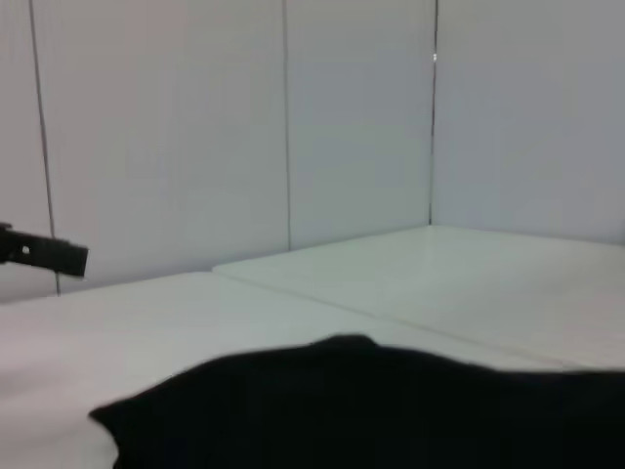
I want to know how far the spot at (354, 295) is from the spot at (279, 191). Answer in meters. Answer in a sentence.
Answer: The distance separating the spot at (354, 295) and the spot at (279, 191) is roughly 0.337 m.
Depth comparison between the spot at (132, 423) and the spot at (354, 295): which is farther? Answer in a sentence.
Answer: Of the two, the spot at (132, 423) and the spot at (354, 295), the farther is the spot at (354, 295).
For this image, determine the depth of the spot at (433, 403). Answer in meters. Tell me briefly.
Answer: The depth of the spot at (433, 403) is 0.429 m.
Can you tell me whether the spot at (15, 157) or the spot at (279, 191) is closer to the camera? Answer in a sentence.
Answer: For the spot at (15, 157) versus the spot at (279, 191), closer to the camera is the spot at (15, 157).
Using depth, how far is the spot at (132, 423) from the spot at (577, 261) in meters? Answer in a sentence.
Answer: The segment joining the spot at (132, 423) and the spot at (577, 261) has a length of 0.743 m.
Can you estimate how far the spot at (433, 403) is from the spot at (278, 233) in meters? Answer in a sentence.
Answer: The 3D distance between the spot at (278, 233) and the spot at (433, 403) comes to 0.634 m.
